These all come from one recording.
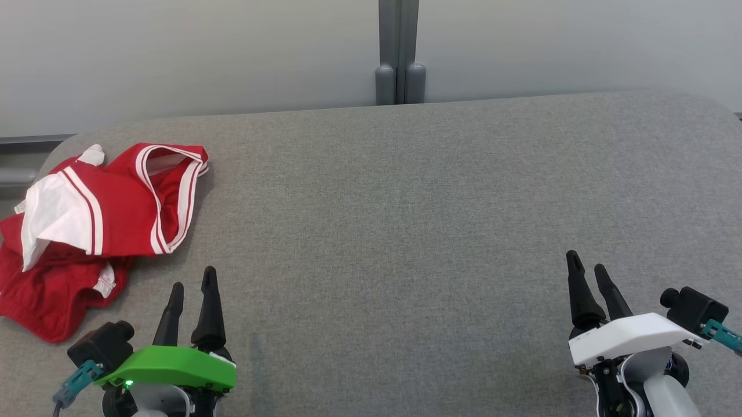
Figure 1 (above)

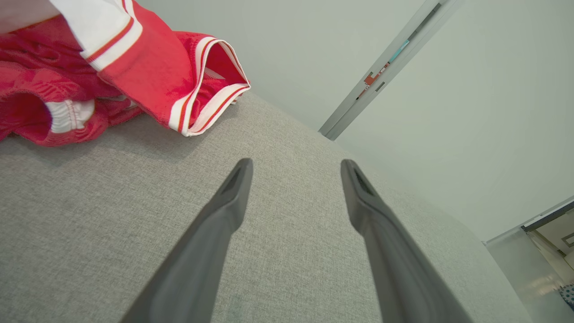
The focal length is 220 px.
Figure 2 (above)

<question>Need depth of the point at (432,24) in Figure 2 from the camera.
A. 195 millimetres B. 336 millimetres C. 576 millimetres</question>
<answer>C</answer>
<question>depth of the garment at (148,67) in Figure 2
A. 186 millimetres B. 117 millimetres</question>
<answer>A</answer>
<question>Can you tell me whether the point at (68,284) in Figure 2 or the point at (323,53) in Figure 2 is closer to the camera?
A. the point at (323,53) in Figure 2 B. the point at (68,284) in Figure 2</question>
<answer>B</answer>
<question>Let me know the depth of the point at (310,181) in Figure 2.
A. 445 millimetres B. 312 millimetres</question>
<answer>B</answer>
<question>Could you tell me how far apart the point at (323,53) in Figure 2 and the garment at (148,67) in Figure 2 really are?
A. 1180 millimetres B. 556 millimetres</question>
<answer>B</answer>
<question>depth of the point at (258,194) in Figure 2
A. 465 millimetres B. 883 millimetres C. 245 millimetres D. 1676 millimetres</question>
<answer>C</answer>
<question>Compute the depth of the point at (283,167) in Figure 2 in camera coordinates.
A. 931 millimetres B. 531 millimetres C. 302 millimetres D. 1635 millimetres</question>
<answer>C</answer>
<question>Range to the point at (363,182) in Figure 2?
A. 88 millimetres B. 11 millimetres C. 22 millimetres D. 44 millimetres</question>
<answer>A</answer>
